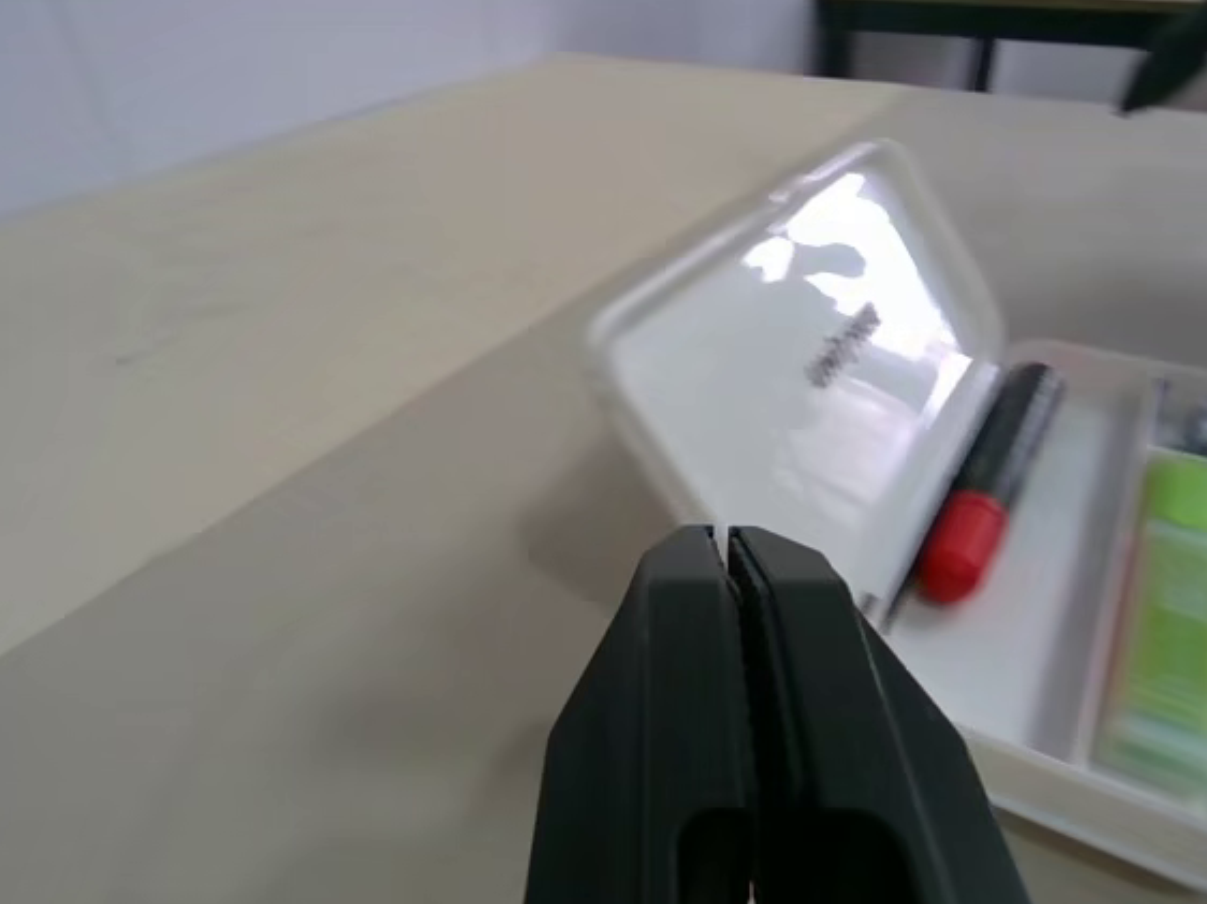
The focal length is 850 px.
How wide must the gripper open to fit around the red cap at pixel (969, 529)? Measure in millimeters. 16
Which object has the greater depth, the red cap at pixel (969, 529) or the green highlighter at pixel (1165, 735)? red cap
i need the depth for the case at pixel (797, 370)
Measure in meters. 0.21
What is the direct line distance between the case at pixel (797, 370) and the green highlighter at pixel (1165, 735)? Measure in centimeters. 11
